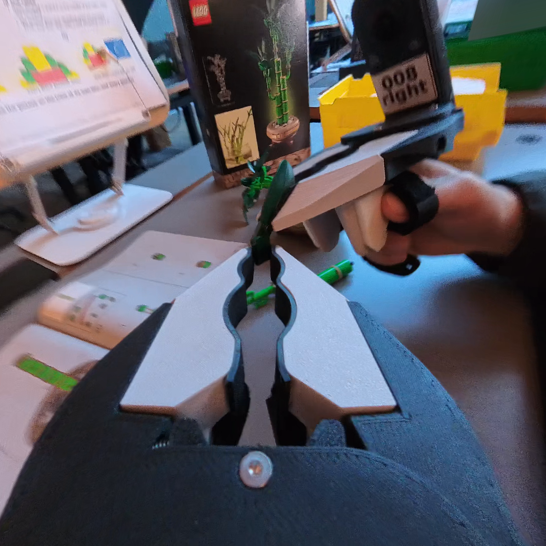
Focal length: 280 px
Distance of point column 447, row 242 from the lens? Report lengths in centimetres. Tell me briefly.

In camera coordinates, point column 447, row 242 has a depth of 22.1 centimetres.

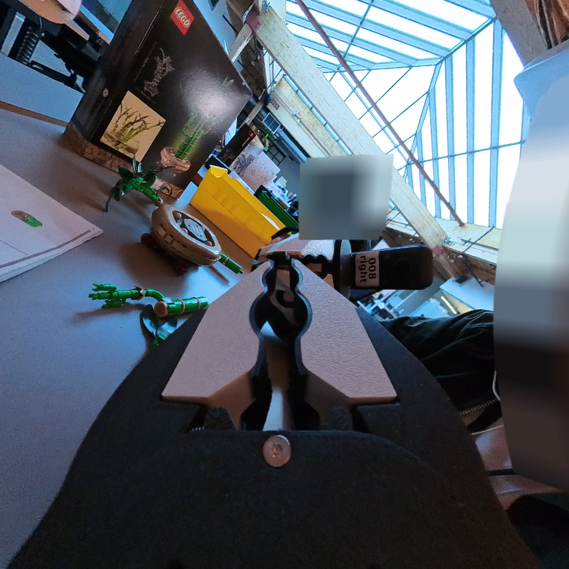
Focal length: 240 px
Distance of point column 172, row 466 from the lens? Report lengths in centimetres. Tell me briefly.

In camera coordinates, point column 172, row 466 has a depth of 4.8 centimetres.

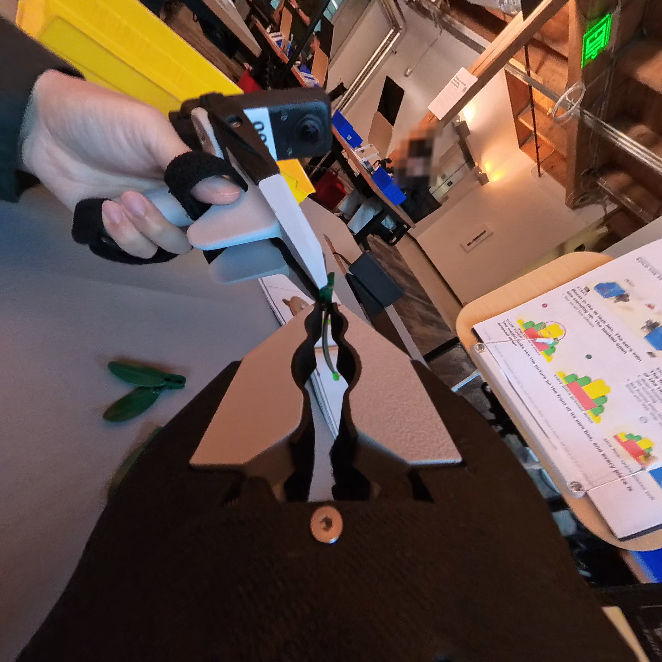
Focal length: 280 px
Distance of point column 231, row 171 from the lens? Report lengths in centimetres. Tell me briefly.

In camera coordinates, point column 231, row 171 has a depth of 14.9 centimetres.

